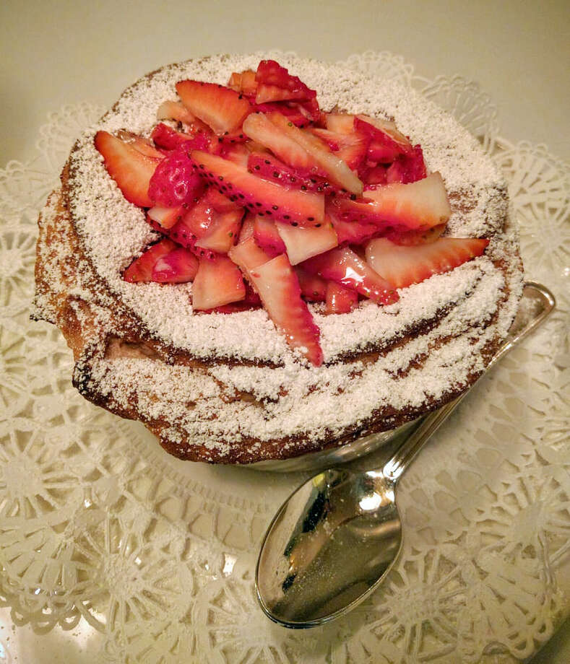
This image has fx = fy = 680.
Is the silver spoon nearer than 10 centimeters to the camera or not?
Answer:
no
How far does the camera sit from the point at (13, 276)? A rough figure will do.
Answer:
approx. 26 centimeters
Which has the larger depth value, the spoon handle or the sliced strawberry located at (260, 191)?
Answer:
the spoon handle
